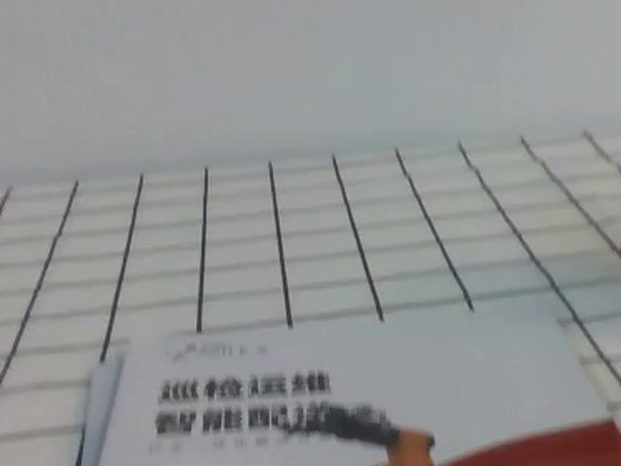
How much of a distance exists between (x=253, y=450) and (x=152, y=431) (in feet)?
0.166

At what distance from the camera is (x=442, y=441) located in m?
0.417

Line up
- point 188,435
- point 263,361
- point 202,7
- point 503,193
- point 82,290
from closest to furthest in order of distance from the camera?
point 188,435
point 263,361
point 82,290
point 503,193
point 202,7

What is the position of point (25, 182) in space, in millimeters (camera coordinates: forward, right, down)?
(792, -218, -38)

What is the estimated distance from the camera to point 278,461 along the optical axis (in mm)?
416

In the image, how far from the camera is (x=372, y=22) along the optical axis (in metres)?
0.745

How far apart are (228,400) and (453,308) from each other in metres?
0.138

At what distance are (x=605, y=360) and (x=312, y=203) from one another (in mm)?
276

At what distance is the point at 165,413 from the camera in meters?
0.458

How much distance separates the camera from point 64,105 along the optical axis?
0.767 m

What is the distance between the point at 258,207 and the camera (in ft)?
2.287

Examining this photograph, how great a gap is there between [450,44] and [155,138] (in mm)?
233

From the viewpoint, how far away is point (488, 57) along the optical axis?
0.758m

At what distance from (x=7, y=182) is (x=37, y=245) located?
0.135m

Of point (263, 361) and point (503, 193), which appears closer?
point (263, 361)

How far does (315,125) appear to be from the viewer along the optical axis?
77.8 centimetres

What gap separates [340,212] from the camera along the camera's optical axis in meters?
0.673

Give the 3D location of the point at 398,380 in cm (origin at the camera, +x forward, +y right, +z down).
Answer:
(46.4, 4.1, 6.9)

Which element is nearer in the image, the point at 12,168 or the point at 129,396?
the point at 129,396

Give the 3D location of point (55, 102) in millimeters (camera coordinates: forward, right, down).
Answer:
(765, -188, -96)

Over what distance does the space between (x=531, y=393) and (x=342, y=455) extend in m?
0.093

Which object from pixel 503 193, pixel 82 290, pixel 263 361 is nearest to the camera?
pixel 263 361

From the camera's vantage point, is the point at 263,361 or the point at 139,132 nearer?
the point at 263,361
